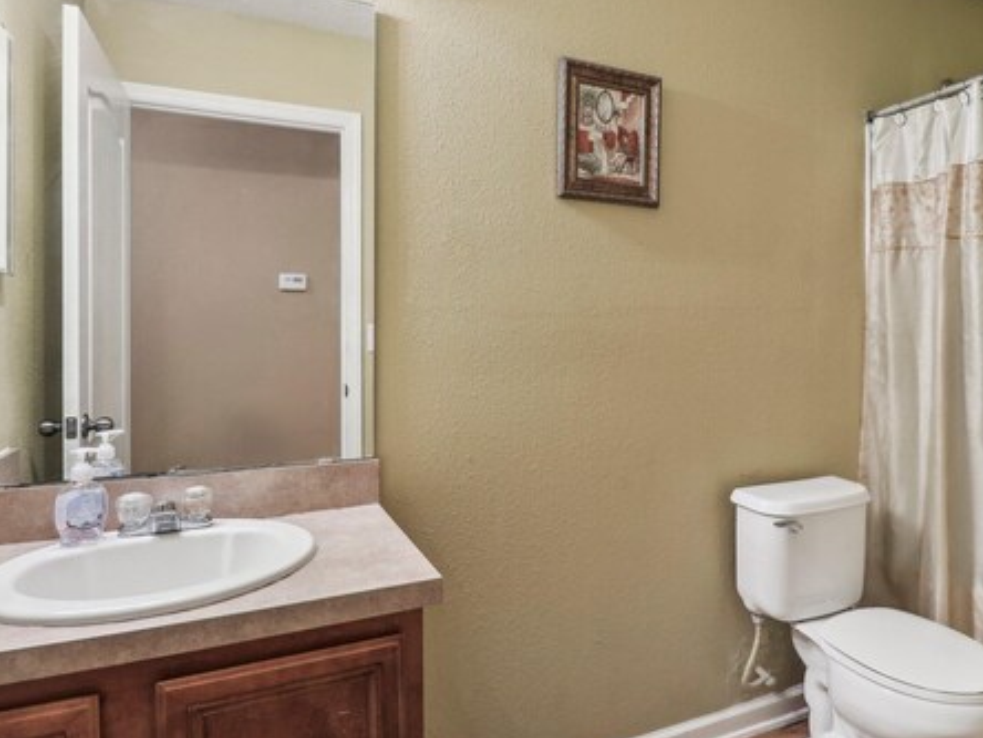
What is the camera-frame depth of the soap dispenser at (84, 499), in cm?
119.0
